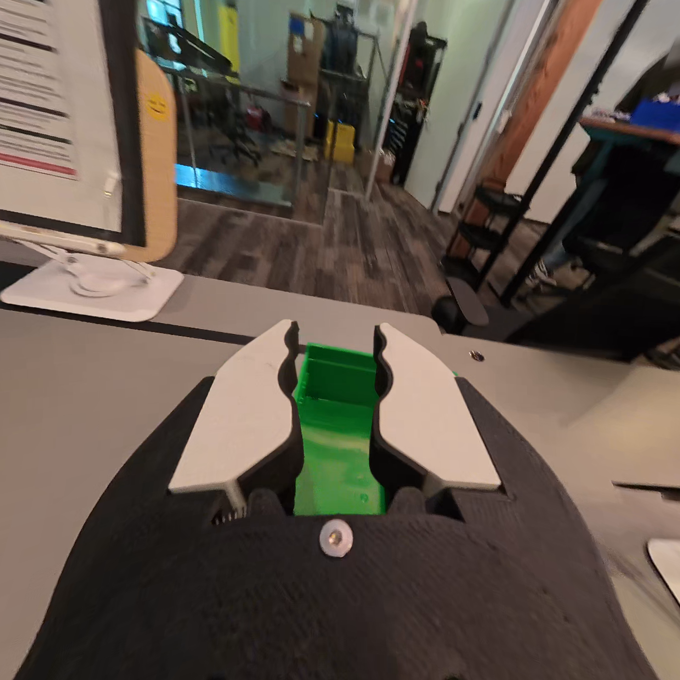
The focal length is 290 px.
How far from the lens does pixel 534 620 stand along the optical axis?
0.135 ft

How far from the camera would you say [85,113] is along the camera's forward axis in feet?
1.071

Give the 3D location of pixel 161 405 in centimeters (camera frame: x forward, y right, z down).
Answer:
(37.8, -23.7, 8.7)

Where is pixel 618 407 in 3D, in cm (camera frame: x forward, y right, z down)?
(62.2, 60.7, 14.7)

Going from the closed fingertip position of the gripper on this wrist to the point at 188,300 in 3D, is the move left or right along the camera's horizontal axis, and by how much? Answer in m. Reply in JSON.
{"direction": "left", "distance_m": 0.283}

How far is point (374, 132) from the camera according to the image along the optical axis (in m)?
4.363

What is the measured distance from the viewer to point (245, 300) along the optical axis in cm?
57.2

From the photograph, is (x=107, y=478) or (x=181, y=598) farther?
(x=107, y=478)

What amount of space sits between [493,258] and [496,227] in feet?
6.406

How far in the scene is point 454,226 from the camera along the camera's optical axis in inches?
144.10

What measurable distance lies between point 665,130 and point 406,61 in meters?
4.405

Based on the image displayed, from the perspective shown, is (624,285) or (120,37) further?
(624,285)

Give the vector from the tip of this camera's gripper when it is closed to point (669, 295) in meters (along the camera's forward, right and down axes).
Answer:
(0.439, 0.675, -0.084)

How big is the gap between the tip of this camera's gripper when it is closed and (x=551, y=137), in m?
5.331

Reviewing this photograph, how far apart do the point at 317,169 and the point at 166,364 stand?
4.658 meters

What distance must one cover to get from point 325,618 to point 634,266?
32.14 inches

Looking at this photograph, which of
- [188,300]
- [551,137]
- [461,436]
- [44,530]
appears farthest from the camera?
[551,137]

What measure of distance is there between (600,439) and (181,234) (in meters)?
2.512

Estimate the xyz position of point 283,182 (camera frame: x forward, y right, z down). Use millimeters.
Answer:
(3553, -704, -1956)

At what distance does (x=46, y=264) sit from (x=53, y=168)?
0.266 metres

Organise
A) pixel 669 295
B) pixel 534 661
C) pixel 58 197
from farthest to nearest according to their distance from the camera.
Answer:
pixel 669 295
pixel 58 197
pixel 534 661

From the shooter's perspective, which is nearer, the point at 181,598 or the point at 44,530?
the point at 181,598

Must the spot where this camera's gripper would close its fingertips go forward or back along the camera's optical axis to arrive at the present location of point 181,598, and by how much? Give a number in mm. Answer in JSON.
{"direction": "back", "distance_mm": 102}

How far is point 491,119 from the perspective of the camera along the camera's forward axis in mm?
3258

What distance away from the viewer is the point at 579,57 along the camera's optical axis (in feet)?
10.738

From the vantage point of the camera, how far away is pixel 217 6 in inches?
182.75

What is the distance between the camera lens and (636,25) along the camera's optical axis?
313.6cm
